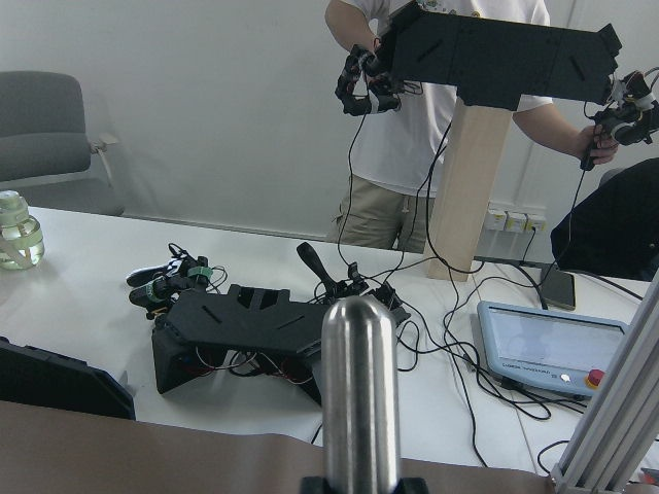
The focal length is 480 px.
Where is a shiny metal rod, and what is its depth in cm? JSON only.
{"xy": [360, 386], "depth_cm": 12.7}
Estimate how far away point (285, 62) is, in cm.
213.9
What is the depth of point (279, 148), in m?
2.343
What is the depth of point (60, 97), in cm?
199.1
